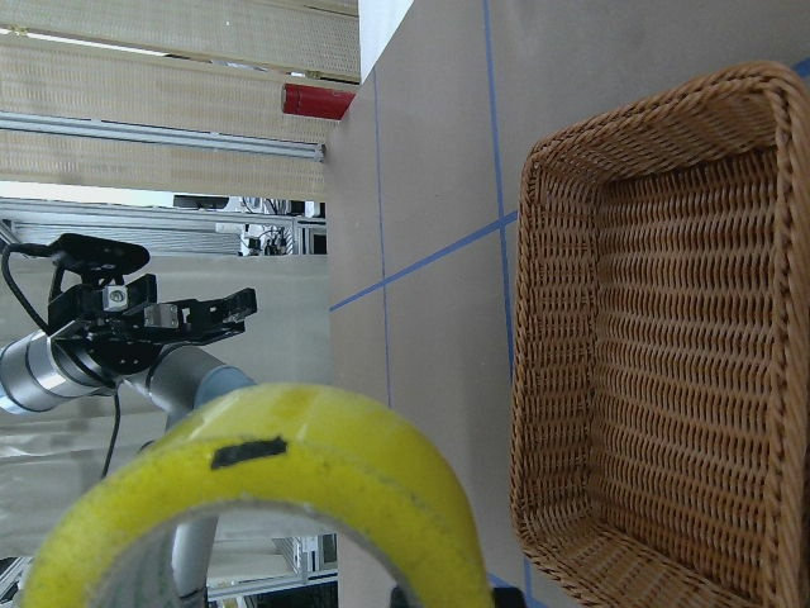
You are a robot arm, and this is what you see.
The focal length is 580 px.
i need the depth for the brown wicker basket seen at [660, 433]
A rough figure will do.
425 millimetres

